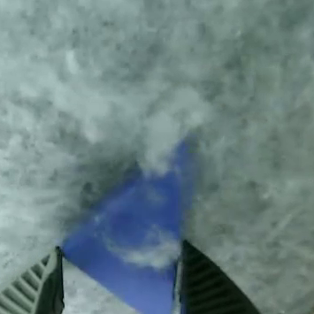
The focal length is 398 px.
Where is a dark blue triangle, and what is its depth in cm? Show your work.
Position in the image: (133, 235)
Edges: (112, 292), (192, 183)
Size in the image = sqrt((192 - 112)^2 + (292 - 183)^2) = 135 px
Real size: about 4.0 cm
Depth = focal length * real size / size in the image = 398 * 4.0 / 135 = 11.8 cm
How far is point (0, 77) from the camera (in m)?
0.095
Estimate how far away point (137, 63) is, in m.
0.093
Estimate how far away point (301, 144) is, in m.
0.102
